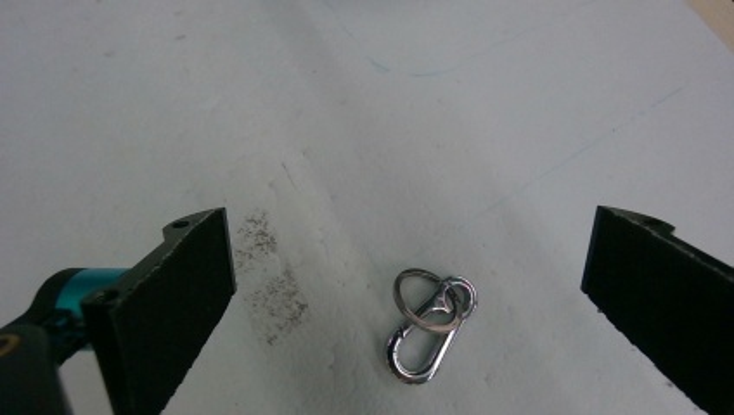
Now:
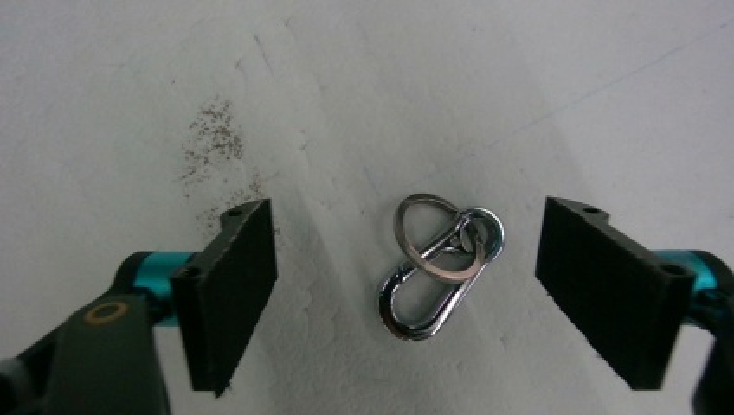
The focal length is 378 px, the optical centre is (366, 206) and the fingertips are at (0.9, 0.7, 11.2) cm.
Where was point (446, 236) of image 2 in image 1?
[432, 299]
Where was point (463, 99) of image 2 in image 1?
[435, 196]
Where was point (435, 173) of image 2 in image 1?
[420, 253]
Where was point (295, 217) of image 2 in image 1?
[318, 293]
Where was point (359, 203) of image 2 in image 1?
[365, 279]
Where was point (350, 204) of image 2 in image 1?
[359, 281]
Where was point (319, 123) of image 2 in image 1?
[332, 222]
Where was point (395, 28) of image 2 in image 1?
[381, 150]
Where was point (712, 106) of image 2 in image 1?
[617, 186]
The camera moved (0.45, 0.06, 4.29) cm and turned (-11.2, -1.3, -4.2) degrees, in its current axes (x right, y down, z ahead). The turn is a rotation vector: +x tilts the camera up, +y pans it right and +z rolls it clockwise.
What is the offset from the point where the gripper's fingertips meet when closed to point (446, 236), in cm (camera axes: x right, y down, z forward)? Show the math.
Same point in image 1: (432, 299)
Lens distortion: small, but the point shifts too little to triangulate reliably
Estimated depth: about 12.0 cm
Right of the camera = (x - centre x) * depth / focal length = (446 - 366) * 12.0 / 378 = 2.5 cm
Down from the camera = (y - centre y) * depth / focal length = (236 - 206) * 12.0 / 378 = 1.0 cm
From the fingertips = (right, down, depth) - fingertips = (2.5, 1.0, 12.0) - (0.9, 0.7, 11.2) = (1.6, 0.3, 0.8) cm
Between the fingers? maybe
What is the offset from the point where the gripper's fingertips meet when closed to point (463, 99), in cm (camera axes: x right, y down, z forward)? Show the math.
Same point in image 1: (435, 196)
Lens distortion: small
With the camera's turn undone = (435, 196) rotated by (11.2, 1.3, 4.2) degrees = (449, 126)
Disparity in y = 126 - 99 = 27 px
Pixels from centre = 126 - 206 = -80 px
Depth = (focal length * move down - pixels from centre * move ahead) / disparity = (378 * 0.06 - (-80) * 4.29) / 27 = (22.68 - (-343.2)) / 27 = 365.88 / 27 = 13.6 cm
Right of the camera = (x - centre x) * depth / focal length = (463 - 366) * 13.6 / 378 = 3.5 cm
Down from the camera = (y - centre y) * depth / focal length = (99 - 206) * 13.6 / 378 = -3.8 cm
From the fingertips = (right, down, depth) - fingertips = (3.5, -3.8, 13.6) - (0.9, 0.7, 11.2) = (2.6, -4.5, 2.4) cm
Between the fingers? no
